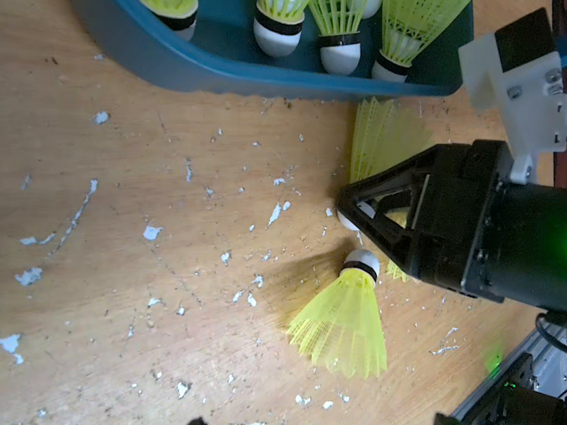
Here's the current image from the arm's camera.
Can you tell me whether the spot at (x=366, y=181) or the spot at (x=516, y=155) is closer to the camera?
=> the spot at (x=516, y=155)
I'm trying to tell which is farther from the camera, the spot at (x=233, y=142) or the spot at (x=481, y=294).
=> the spot at (x=233, y=142)
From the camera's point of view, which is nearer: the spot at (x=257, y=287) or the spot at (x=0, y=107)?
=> the spot at (x=0, y=107)
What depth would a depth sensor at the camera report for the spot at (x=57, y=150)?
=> 6.2 inches
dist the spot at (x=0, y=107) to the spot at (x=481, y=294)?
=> 8.8 inches
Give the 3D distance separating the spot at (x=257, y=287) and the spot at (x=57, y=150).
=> 4.7 inches
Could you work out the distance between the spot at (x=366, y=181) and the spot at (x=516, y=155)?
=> 3.4 inches
